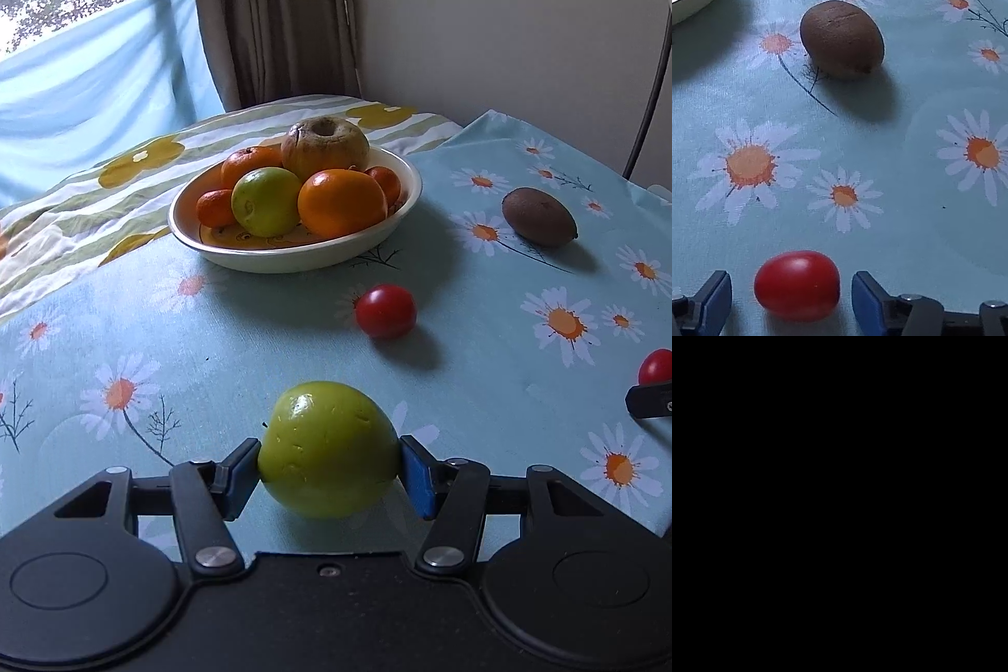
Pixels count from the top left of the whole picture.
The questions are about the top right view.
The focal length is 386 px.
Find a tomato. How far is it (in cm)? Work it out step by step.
Pixel: (797, 285)
Opposite edges: (753, 286), (840, 286)
Span in the image = 840 − 753 = 87 px
True span ≈ 3.1 cm
Distance from the camera = focal length × true span ÷ span in the image = 386 × 3.1 ÷ 87 = 13.8 cm
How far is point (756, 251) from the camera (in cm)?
17.7
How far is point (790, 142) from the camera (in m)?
0.210
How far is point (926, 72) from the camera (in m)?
0.239
